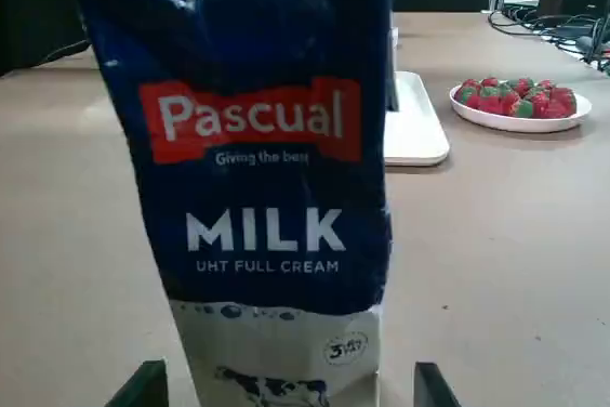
Q: Quick one: fingertip distance to the milk carton located at (278, 206) (centimetres)?
A: 7.6 centimeters
Q: Left or right: where is the tray located at (415, 131) relative to the jaws?
A: right
Q: Using the camera on my hand, how far up or down is the tray located at (415, 131) from where I point (centimetres)?
A: up by 12.1 centimeters
